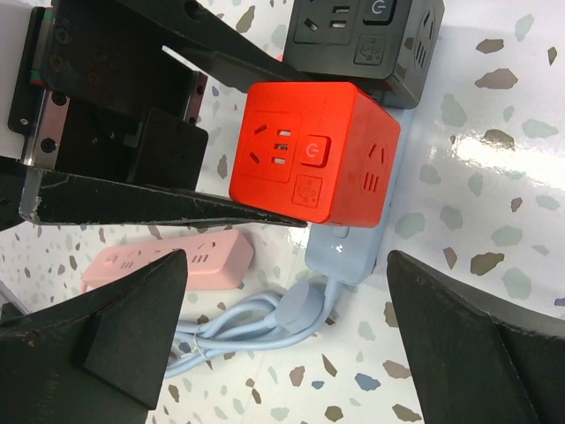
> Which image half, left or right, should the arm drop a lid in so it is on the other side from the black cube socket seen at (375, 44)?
left
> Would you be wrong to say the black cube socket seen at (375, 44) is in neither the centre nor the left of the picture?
no
